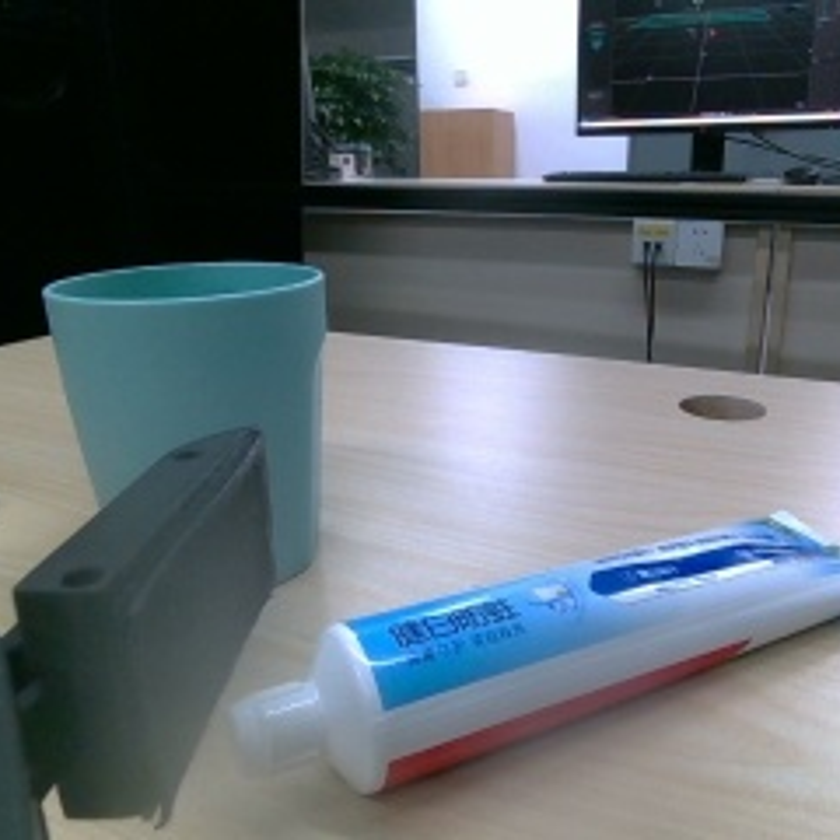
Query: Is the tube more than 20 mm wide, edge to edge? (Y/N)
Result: Y
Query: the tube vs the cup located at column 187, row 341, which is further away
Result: the cup
